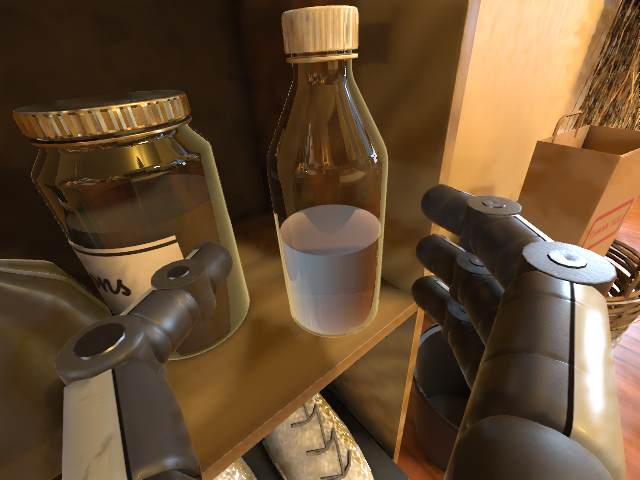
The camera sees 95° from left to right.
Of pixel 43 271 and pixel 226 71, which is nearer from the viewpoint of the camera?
pixel 43 271

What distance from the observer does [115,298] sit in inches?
6.72

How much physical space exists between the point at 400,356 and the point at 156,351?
250 mm

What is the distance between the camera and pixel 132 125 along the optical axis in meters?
0.134

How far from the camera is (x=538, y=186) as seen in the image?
67.6cm

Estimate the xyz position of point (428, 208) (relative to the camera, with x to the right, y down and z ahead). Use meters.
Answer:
(0.043, -0.012, 0.115)

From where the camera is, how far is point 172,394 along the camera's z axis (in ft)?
0.249

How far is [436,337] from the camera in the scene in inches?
26.30

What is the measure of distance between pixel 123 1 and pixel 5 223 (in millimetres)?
204

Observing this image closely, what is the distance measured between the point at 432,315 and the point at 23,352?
0.173m

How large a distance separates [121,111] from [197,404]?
16.3cm

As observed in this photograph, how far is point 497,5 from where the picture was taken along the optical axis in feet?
1.985

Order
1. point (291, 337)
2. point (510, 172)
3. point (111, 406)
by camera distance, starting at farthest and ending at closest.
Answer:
point (510, 172), point (291, 337), point (111, 406)

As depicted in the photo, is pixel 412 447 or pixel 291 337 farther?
pixel 412 447

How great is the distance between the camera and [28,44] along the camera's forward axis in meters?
0.214

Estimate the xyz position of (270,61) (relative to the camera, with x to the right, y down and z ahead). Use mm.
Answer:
(-45, -164, 271)

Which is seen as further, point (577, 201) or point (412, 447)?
point (412, 447)

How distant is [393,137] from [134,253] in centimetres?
17.0

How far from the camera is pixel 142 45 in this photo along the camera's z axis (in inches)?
9.99

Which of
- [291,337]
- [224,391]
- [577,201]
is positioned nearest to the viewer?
[224,391]

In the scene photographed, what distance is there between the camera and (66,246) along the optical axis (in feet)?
0.900

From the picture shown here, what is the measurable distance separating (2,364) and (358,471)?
13.82 inches

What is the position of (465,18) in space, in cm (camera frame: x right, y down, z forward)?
(6.9, -10.6, 14.0)
